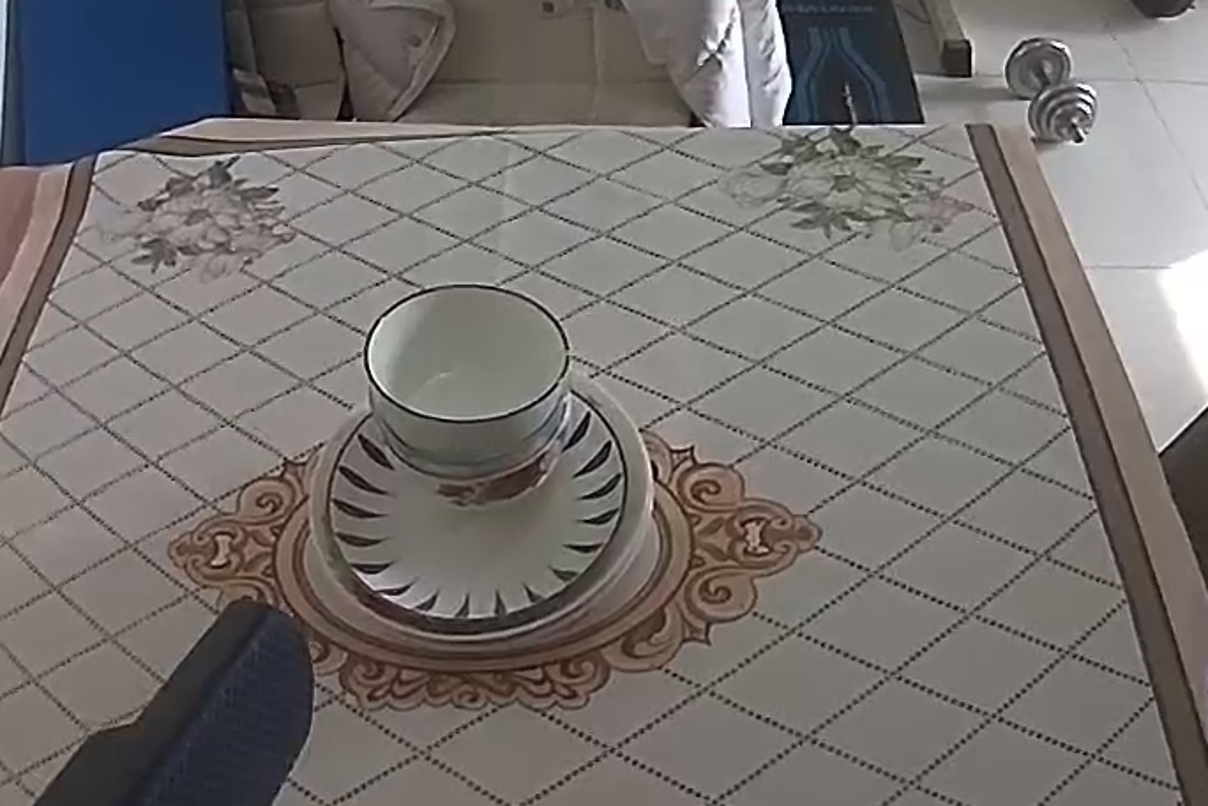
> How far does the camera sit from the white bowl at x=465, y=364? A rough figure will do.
Roughly 59 centimeters.
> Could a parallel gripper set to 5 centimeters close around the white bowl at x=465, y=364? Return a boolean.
False
